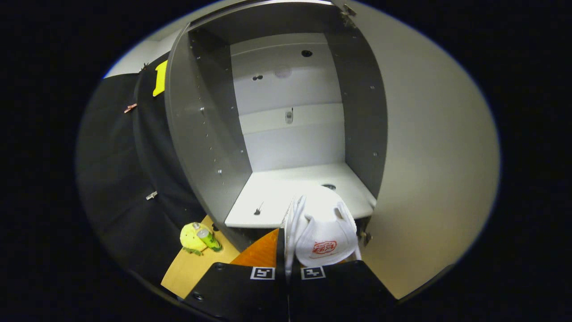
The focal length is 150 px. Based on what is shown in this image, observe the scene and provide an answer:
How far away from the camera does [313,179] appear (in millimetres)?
439

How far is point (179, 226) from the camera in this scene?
0.646 metres

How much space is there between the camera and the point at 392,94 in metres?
0.156

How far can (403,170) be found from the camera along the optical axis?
17.4 cm

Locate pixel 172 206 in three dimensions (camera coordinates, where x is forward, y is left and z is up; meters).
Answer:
(0.639, 0.703, -0.272)

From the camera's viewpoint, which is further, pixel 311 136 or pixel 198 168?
pixel 311 136

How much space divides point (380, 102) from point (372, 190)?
9.21 inches

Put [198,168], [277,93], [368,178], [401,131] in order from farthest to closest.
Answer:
[277,93] → [368,178] → [198,168] → [401,131]

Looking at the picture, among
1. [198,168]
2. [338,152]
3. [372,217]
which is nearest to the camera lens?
[198,168]

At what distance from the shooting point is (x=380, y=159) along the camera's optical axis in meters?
0.268

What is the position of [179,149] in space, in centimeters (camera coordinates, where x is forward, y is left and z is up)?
(17.4, 16.6, 3.1)

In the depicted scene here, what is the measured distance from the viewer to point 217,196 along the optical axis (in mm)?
268

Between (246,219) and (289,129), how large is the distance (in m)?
0.350

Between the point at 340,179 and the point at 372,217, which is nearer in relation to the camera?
the point at 372,217

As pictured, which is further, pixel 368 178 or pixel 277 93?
pixel 277 93

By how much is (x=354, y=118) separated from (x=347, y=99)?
0.258 feet

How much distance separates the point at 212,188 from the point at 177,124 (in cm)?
15.2

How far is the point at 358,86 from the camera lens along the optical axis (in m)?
0.277

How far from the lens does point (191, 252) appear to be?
423mm

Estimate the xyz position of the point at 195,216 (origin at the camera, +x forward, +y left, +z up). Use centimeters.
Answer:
(70.9, 57.5, -34.7)

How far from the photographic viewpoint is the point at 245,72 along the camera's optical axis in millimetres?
370

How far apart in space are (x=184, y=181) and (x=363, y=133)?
2.607 feet

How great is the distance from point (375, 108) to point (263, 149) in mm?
390
